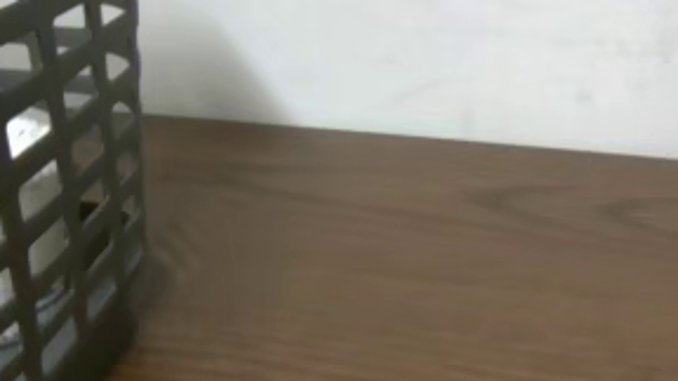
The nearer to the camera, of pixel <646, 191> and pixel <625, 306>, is pixel <625, 306>.
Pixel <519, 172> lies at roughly 22.2 inches from the camera.
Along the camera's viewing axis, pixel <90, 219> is 13.1 inches out.
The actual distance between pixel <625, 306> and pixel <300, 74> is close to 13.3 inches.
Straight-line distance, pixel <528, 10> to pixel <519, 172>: 4.7 inches.
